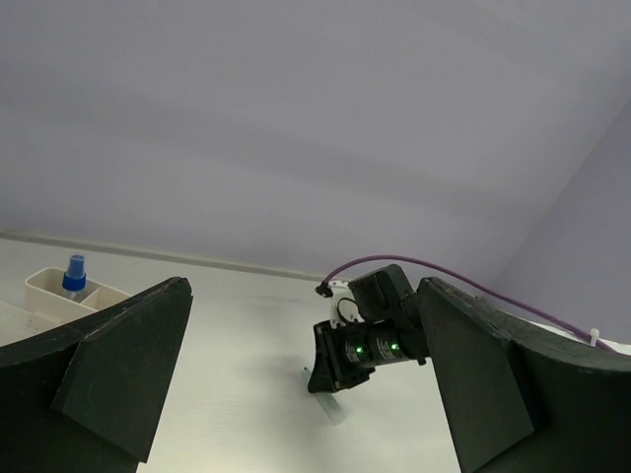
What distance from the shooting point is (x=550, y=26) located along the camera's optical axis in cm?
71.4

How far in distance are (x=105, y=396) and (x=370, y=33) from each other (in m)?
0.69

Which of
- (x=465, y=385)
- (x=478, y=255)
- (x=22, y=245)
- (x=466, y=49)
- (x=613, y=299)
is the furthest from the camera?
(x=478, y=255)

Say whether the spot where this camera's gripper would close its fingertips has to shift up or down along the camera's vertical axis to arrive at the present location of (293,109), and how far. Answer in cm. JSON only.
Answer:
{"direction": "up", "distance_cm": 25.0}

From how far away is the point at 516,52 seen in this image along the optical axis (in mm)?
727

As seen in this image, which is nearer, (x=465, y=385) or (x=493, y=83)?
(x=465, y=385)

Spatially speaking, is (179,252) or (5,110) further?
(179,252)

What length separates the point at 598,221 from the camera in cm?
87.1

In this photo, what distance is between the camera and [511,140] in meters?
0.84

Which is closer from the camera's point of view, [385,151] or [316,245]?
[385,151]

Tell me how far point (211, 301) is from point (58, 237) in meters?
0.30

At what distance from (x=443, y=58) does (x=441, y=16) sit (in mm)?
70

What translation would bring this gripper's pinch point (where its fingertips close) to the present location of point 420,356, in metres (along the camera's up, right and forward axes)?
(-0.116, 0.124, 0.296)

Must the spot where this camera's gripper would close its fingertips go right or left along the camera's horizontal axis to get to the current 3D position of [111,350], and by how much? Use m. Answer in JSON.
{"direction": "left", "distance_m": 0.046}

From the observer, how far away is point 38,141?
0.60 metres

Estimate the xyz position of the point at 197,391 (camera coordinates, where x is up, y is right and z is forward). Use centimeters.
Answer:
(-20.8, -16.8, 53.3)

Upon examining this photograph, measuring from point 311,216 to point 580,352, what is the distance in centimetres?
74.9

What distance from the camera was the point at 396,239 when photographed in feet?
3.01

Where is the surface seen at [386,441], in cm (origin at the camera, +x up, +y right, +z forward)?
(-30.4, 10.4, 58.2)

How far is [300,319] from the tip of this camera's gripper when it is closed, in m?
0.60

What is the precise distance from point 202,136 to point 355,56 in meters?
0.30

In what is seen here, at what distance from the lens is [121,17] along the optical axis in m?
0.54

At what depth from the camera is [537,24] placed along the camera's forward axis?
2.316ft

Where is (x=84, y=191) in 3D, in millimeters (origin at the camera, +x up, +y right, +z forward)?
(88, -408, 666)

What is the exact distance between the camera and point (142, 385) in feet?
0.37

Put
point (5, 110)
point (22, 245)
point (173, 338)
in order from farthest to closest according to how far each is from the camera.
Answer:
point (22, 245) → point (5, 110) → point (173, 338)

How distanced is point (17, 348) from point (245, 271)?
29.10 inches
